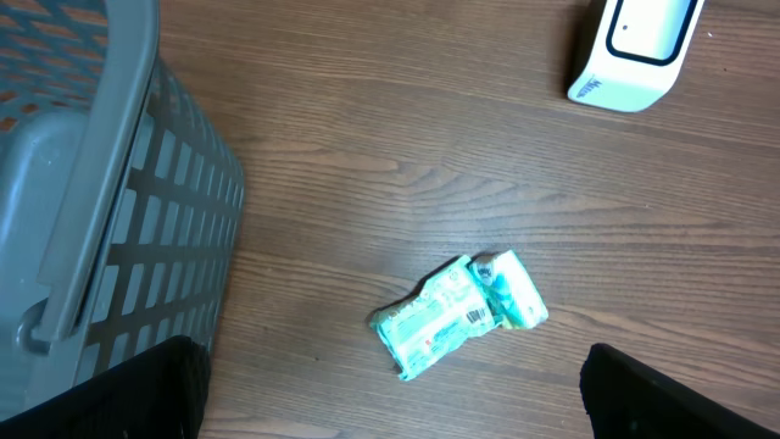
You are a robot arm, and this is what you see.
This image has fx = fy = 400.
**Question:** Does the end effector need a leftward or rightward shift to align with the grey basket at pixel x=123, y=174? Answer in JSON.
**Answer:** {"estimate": "left"}

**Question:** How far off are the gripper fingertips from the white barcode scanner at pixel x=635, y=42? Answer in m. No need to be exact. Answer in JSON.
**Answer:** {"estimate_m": 0.42}

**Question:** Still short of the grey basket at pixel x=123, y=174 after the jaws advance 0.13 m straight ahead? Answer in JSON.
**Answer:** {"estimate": false}

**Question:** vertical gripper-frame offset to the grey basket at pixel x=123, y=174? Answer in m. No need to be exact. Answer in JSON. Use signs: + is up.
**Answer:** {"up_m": 0.02}

